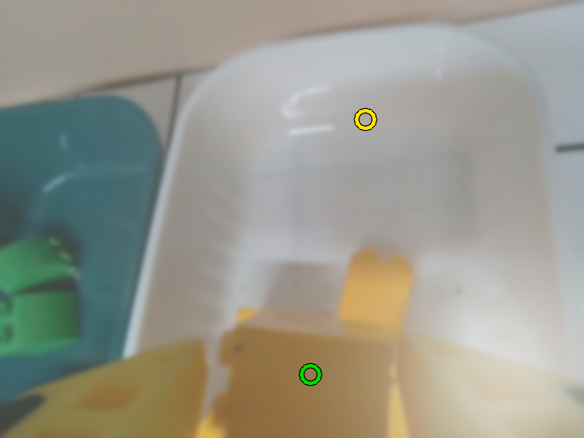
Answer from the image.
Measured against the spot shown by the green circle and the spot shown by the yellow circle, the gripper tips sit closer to the spot shown by the green circle.
